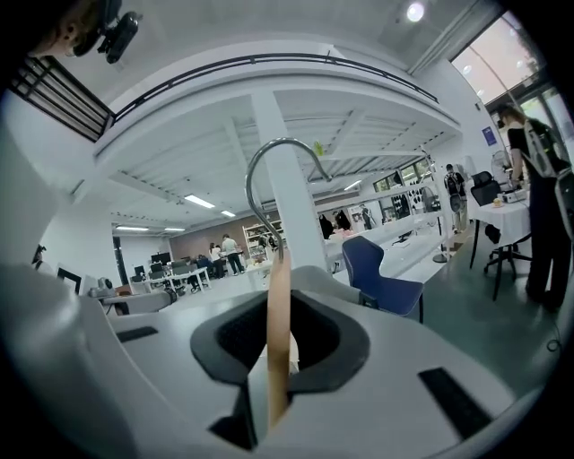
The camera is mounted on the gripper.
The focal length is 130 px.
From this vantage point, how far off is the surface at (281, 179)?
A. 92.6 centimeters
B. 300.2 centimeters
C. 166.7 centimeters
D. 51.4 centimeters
A. 92.6 centimeters
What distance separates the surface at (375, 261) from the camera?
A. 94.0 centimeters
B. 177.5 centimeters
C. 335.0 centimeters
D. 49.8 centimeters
A. 94.0 centimeters
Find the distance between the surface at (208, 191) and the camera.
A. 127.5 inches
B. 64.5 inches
A. 127.5 inches
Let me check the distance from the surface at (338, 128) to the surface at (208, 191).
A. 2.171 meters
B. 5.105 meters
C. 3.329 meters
C. 3.329 meters
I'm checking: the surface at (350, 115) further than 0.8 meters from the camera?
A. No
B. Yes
B. Yes
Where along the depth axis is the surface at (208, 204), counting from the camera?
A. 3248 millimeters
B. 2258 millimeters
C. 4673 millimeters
A. 3248 millimeters
